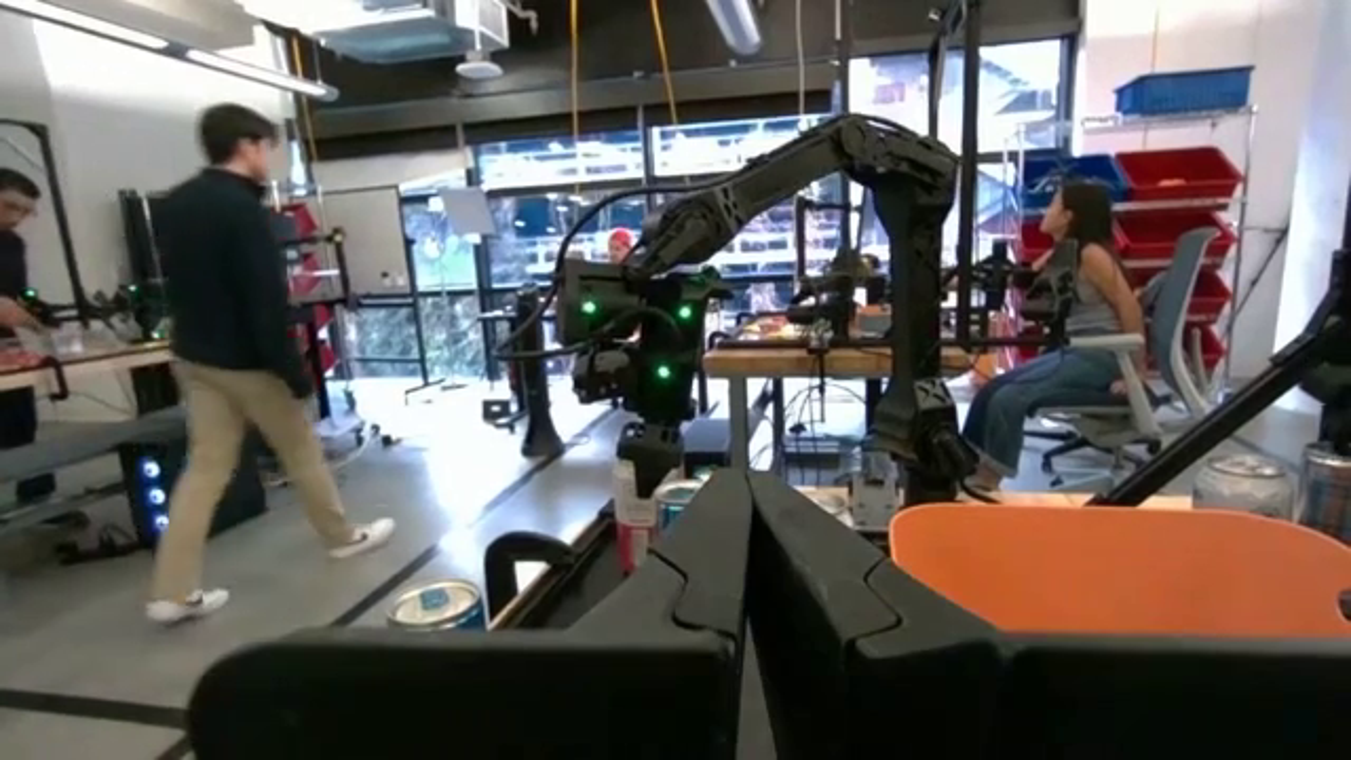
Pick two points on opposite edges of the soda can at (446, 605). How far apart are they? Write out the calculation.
Physical size: about 5.1 cm
Endpoints: (393, 605), (484, 605)
Apparent size = 484 - 393 = 91 px
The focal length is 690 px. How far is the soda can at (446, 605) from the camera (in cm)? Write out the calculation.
Depth = focal length * physical size / apparent size = 690 * 5.1 / 91 = 38.7 cm
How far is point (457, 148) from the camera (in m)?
4.96
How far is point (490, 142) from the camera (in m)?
4.92
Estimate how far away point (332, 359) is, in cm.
480.5
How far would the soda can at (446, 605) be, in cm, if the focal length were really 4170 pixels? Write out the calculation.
Depth = focal length * physical size / apparent size = 4170 * 5.1 / 91 = 233.7 cm
